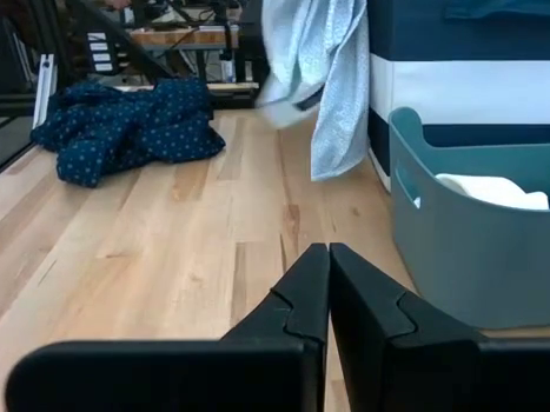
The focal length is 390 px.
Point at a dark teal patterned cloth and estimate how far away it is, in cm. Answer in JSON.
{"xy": [111, 130], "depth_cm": 47.3}
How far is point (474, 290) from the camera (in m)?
0.255
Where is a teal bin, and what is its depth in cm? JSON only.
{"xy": [511, 266], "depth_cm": 23.7}
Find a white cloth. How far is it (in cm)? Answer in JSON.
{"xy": [316, 31], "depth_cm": 39.5}
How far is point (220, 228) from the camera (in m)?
0.394
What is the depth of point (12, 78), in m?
0.755
